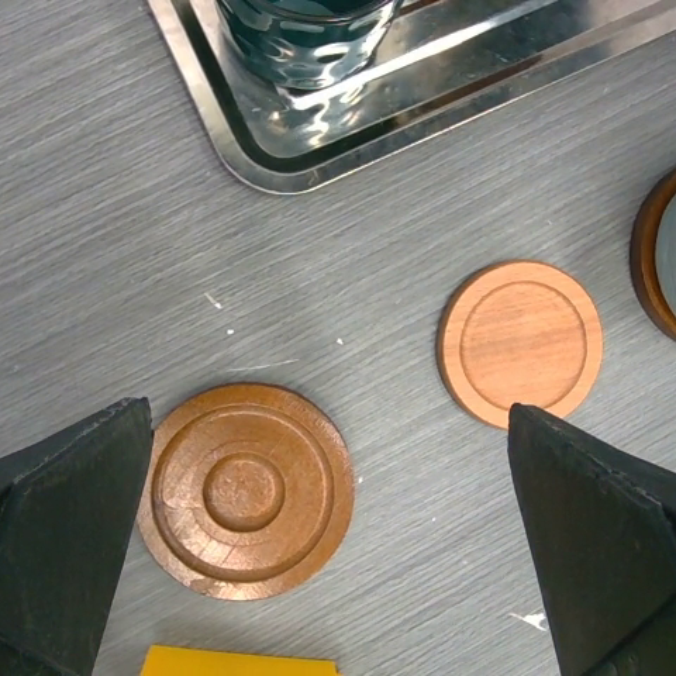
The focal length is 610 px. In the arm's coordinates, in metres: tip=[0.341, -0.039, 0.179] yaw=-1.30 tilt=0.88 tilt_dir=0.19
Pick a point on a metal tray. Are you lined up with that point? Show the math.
Metal tray: pixel (472, 52)
Spot straight below the gripper: (300, 377)
Offset right in the image ≈ 0.088 m
Offset up in the image ≈ 0.168 m
Image right, in the arm's axes = (cos(yaw), sin(yaw)) = (cos(-1.30), sin(-1.30)) = (0.267, -0.964)
Image up, in the arm's axes = (-sin(yaw), cos(yaw)) = (0.964, 0.267)
Move = offset right × image right + offset up × image up = 0.088 × (0.267, -0.964) + 0.168 × (0.964, 0.267) = (0.185, -0.040) m
New position = tip + move = (0.341, -0.039) + (0.185, -0.040) = (0.526, -0.079) m
Length of the move = √(0.185² + (-0.040)²) = 0.189 m
Lined up (within 0.02 m)? 0.189 ≥ 0.02, so no
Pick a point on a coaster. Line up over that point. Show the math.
Coaster: pixel (248, 496)
Spot straight below the gripper: (300, 377)
Offset right in the image ≈ -0.026 m
Offset up in the image ≈ -0.060 m
Image right, in the arm's axes = (cos(yaw), sin(yaw)) = (cos(-1.30), sin(-1.30)) = (0.267, -0.964)
Image up, in the arm's axes = (-sin(yaw), cos(yaw)) = (0.964, 0.267)
Move = offset right × image right + offset up × image up = -0.026 × (0.267, -0.964) + (-0.060) × (0.964, 0.267) = (-0.065, 0.009) m
New position = tip + move = (0.341, -0.039) + (-0.065, 0.009) = (0.276, -0.030) m
Length of the move = √((-0.065)² + 0.009²) = 0.066 m
Lined up before the move (within 0.02 m)? 0.066 ≥ 0.02, so no
